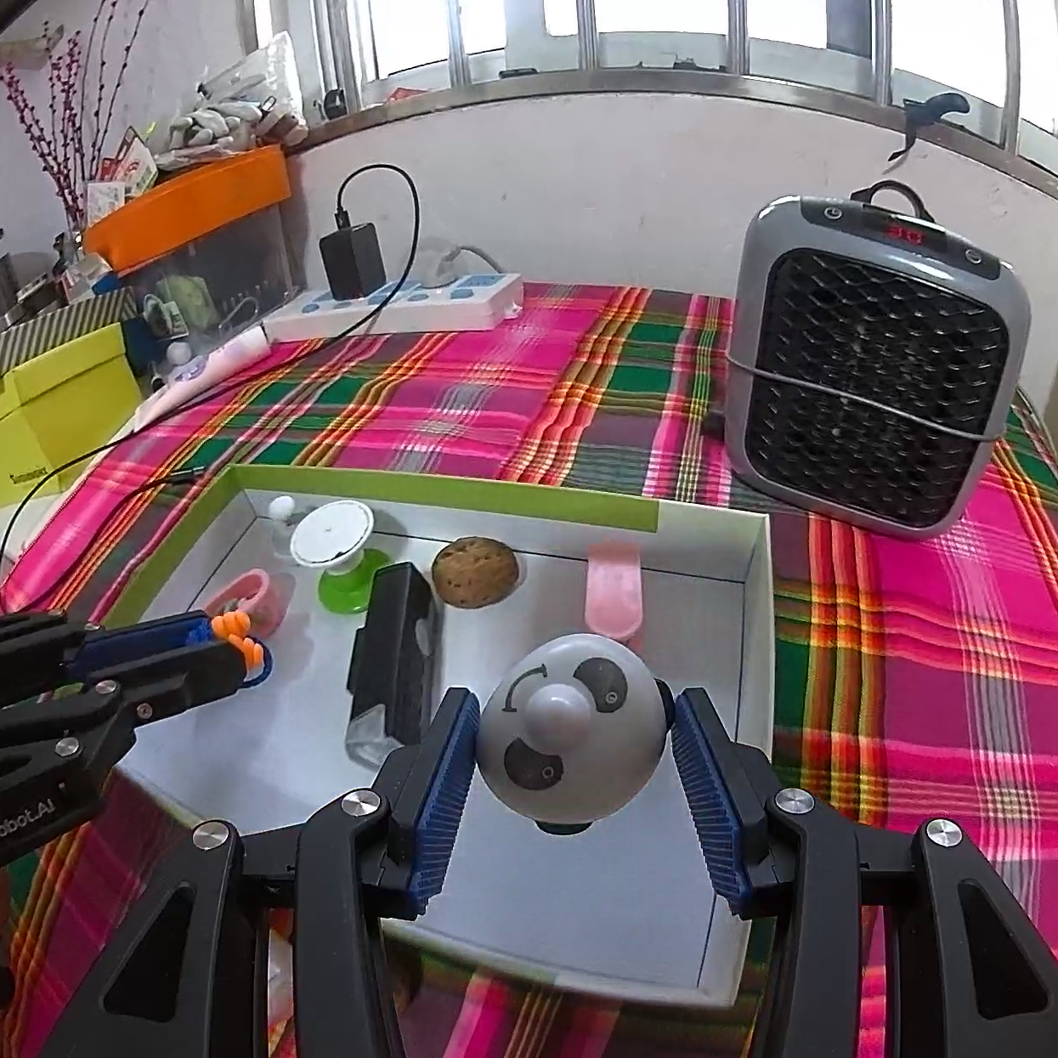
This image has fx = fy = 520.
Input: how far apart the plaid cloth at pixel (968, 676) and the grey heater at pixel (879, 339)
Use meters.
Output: Roughly 0.13 m.
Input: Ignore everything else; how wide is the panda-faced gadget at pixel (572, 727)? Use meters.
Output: Around 0.04 m, I'd say.
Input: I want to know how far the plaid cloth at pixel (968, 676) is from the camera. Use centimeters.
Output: It's roughly 16 cm from the lens.
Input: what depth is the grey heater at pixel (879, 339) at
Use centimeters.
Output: The camera is 15 cm from the grey heater at pixel (879, 339).
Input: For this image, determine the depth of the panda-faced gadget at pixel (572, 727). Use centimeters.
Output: It's about 10 cm away.
